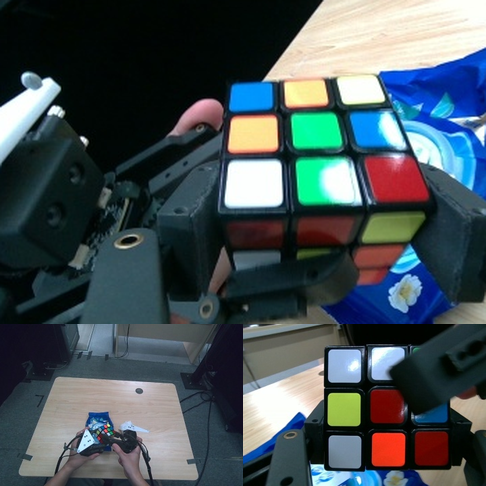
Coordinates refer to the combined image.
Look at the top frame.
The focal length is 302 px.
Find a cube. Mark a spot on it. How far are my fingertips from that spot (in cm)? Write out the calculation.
Where the fingertips would meet: at (313, 186), depth: about 11.2 cm
Cube: at (323, 163), depth: about 7.9 cm
Ahead = object depth - fingertip depth = 7.9 - 11.2 = -3.3 cm
Right of the fingertips: about 0.0 cm
Down from the fingertips: about -0.8 cm
Distance = sqrt(ahead^2 + right^2 + down^2) = sqrt((-3.3)^2 + 0.0^2 + (-0.8)^2) = 3.4 cm
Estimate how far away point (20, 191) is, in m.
0.096
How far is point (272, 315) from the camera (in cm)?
9.2
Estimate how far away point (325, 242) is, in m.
0.080
